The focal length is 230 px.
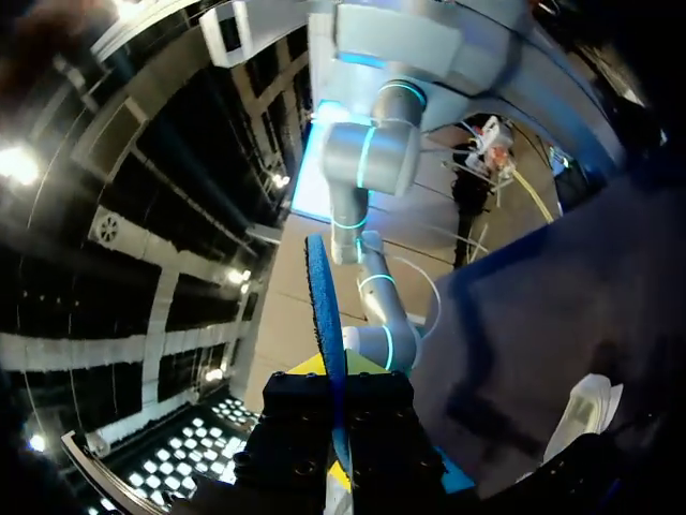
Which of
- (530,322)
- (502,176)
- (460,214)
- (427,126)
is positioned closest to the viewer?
(530,322)

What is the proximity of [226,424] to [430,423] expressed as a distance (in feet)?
27.573

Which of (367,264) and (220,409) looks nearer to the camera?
(367,264)

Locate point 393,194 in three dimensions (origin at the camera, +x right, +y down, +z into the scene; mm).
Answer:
(95, -123, 387)

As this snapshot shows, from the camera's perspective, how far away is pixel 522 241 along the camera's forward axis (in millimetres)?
471

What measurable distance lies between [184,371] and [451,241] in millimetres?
7581

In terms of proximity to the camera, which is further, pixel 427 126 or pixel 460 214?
pixel 460 214

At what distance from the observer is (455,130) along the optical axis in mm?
2185

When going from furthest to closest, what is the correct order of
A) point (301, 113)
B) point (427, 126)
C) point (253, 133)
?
point (301, 113), point (253, 133), point (427, 126)

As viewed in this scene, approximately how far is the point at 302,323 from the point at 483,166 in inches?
99.03

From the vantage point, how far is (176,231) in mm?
4019

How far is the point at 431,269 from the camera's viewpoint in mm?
2226

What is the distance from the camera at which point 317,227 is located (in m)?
2.156

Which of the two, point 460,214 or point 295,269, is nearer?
point 295,269

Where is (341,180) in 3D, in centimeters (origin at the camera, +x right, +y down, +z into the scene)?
(0.0, -15.0, 39.6)

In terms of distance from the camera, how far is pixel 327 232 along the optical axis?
7.065 feet

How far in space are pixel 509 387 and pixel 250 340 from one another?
815.8 centimetres

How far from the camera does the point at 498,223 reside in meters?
1.675

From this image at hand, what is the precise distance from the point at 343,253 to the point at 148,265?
4935 millimetres

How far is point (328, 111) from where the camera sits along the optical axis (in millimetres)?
1545

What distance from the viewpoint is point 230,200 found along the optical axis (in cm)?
530.2

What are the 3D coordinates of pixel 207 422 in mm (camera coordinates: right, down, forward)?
(-4665, 5548, 5413)

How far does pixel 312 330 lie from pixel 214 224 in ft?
14.447
